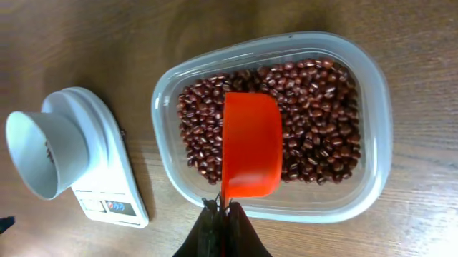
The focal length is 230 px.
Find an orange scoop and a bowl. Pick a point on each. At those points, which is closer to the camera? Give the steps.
Orange scoop: at (252, 125), depth ≈ 10.4 cm
Bowl: at (303, 203), depth ≈ 15.8 cm
Comparison: 10.4 < 15.8
Answer: orange scoop
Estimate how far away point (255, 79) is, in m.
0.173
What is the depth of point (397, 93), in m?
0.170
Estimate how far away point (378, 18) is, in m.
0.164
